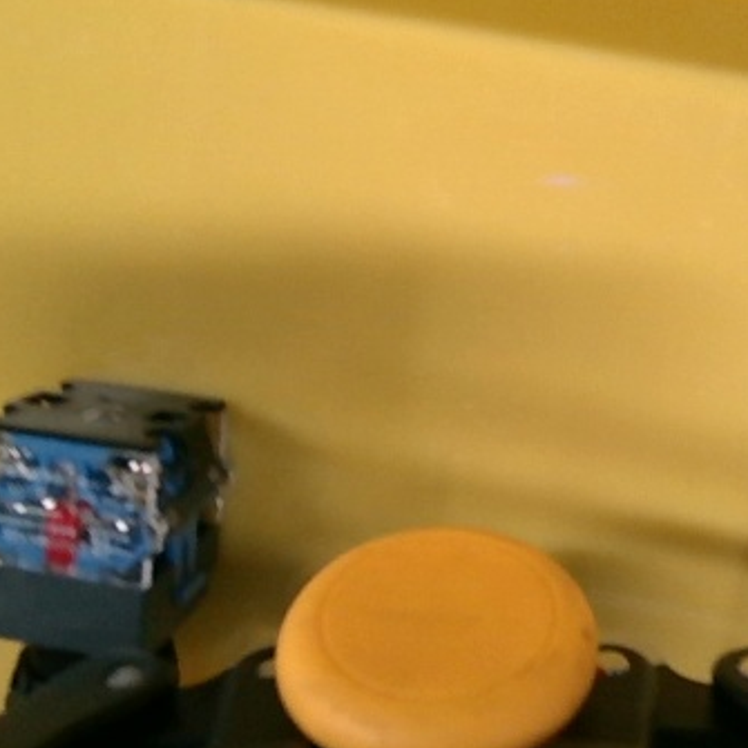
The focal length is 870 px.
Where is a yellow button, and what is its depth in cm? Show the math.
Location: (436, 646)
Opposite edges: (275, 654), (597, 654)
Apparent size = 597 - 275 = 322 px
True size ~ 4.1 cm
Depth = focal length * true size / apparent size = 870 * 4.1 / 322 = 11.1 cm
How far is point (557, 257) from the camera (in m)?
0.159
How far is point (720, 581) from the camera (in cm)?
16.8
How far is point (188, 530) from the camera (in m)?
0.155
